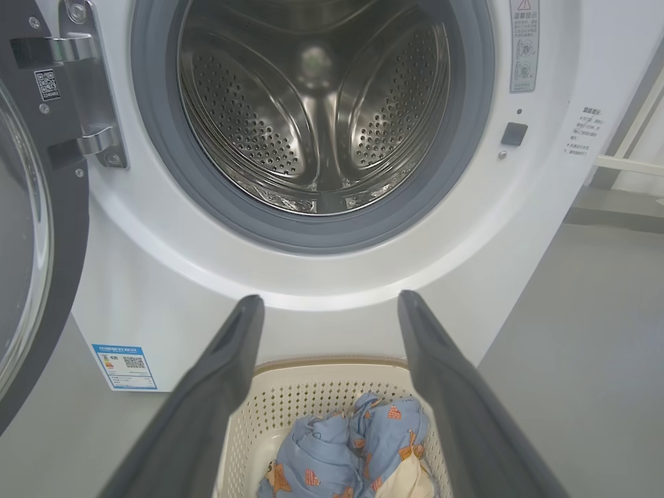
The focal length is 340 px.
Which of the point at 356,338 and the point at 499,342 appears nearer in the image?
the point at 356,338

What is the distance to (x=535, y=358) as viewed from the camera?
26.73 inches

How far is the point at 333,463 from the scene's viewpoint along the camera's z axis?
411mm

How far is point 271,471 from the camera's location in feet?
1.442

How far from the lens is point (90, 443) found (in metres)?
0.473

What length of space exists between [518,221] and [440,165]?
0.372ft

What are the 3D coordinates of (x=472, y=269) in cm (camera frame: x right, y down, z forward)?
(17.1, 2.5, 41.3)

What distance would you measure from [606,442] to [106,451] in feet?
2.517

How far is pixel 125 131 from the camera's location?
0.988ft

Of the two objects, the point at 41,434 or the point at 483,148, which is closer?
the point at 483,148

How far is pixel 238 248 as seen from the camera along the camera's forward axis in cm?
39.2

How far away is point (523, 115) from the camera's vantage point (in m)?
0.319

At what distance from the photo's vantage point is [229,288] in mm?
414

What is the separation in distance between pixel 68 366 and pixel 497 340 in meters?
0.792

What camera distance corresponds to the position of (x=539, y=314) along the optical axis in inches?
31.15

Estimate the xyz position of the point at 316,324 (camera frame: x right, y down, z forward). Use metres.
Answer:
(-0.020, 0.100, 0.454)

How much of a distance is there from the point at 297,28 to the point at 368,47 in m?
0.113

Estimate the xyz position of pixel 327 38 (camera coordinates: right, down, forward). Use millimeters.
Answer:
(-7, -328, 521)

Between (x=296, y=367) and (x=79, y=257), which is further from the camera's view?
(x=296, y=367)

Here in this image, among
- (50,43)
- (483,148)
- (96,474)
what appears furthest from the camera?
(96,474)

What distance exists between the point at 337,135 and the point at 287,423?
0.491 meters

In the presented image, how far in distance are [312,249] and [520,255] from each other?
249 mm

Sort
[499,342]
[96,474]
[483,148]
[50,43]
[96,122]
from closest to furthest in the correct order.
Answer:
[50,43]
[96,122]
[483,148]
[96,474]
[499,342]
